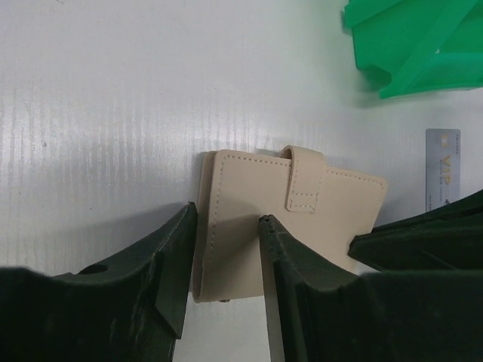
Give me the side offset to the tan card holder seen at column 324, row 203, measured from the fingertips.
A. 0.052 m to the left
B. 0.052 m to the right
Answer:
B
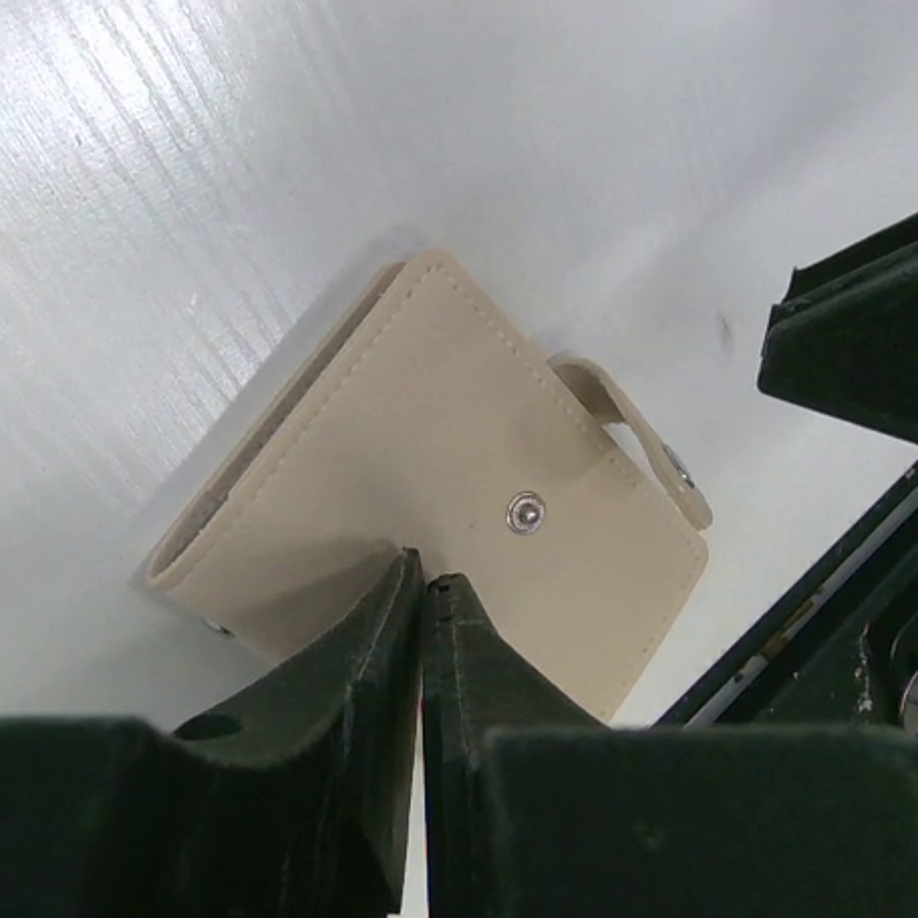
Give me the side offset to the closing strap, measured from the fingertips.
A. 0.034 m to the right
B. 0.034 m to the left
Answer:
A
